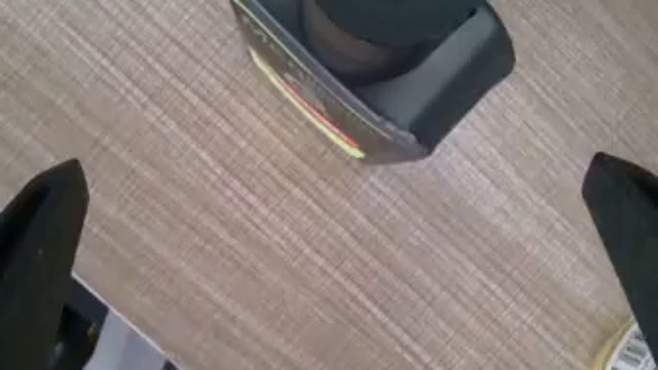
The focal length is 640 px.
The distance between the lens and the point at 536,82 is 246 millimetres.
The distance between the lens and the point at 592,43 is 248 millimetres.
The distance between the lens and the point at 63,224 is 107 millimetres.
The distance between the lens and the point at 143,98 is 235 millimetres.
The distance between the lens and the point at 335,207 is 240 millimetres.
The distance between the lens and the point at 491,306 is 244 millimetres.
